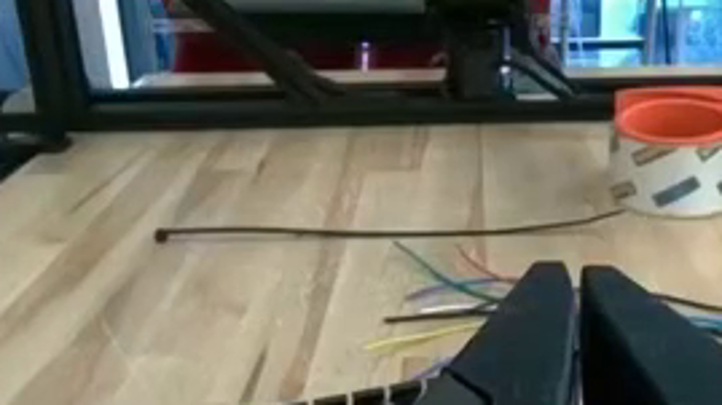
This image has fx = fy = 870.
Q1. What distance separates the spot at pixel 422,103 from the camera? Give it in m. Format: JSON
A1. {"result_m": 0.765}

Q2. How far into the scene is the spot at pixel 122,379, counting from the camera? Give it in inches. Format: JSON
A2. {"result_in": 17.6}

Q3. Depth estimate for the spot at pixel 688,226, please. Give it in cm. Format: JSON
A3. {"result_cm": 54.4}

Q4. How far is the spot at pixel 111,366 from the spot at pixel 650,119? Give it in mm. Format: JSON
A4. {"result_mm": 380}

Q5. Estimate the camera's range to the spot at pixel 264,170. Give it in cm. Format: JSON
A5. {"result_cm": 68.7}

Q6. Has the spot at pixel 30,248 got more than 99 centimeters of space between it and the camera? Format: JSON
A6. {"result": false}

